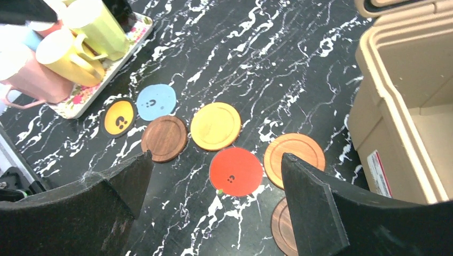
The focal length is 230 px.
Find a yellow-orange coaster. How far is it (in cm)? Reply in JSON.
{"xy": [216, 125], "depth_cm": 40.2}
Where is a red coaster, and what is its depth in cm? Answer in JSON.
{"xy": [236, 168], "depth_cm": 36.8}
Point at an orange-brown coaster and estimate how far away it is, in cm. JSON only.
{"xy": [164, 137], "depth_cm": 41.8}
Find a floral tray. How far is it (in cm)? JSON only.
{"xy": [71, 108], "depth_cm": 50.8}
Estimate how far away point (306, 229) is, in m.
0.105
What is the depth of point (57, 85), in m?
0.498
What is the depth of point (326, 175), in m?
0.101
